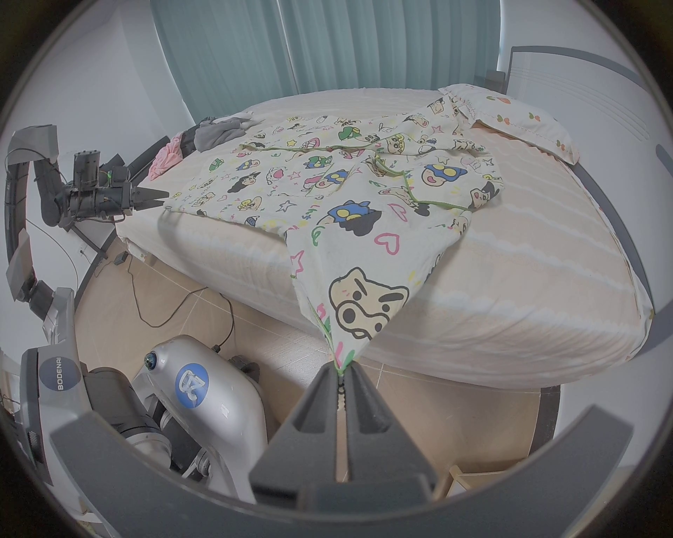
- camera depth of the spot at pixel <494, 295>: 6 inches
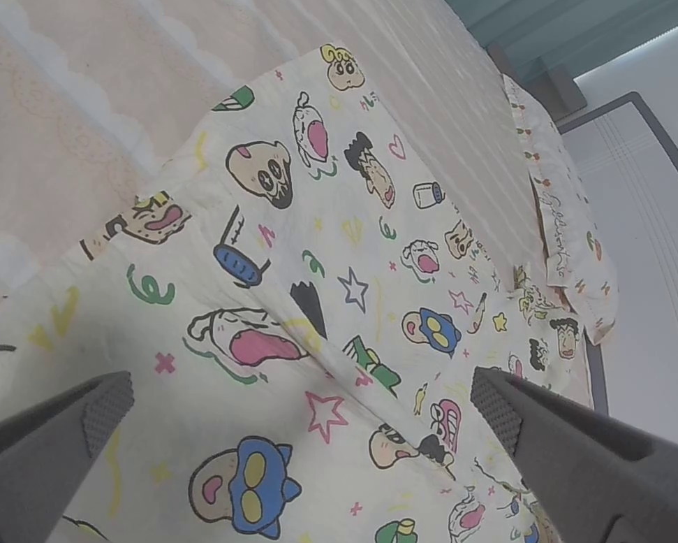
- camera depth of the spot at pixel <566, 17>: 46 inches
